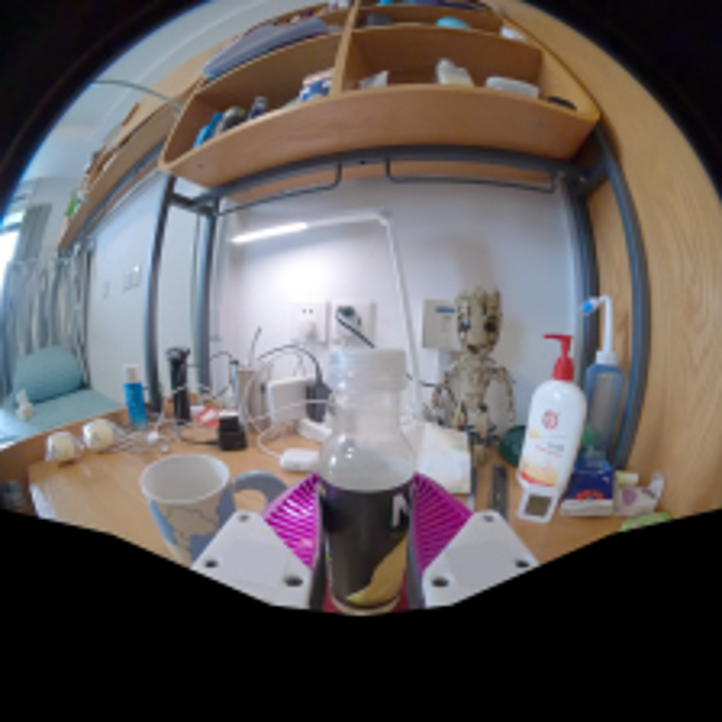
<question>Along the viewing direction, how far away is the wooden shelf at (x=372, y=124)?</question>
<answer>31.8 cm</answer>
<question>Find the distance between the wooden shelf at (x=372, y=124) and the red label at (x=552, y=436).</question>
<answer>49.9 cm</answer>
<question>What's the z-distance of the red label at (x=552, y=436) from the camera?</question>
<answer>25.9 cm</answer>
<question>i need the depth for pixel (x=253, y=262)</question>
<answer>61.6 cm</answer>
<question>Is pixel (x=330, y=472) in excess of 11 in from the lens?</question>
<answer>nope</answer>
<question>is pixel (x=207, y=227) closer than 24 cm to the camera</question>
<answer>nope</answer>
